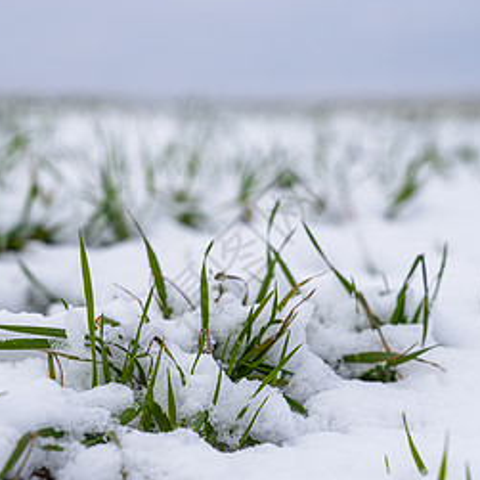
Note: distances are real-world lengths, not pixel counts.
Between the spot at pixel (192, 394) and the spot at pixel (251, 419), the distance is 3.3 cm.
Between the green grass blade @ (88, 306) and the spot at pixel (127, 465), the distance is 8.3 cm.
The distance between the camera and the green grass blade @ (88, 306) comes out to 39.5 cm.
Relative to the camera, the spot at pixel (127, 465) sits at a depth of 36.3 cm.
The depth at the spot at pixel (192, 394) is 39.9 cm.
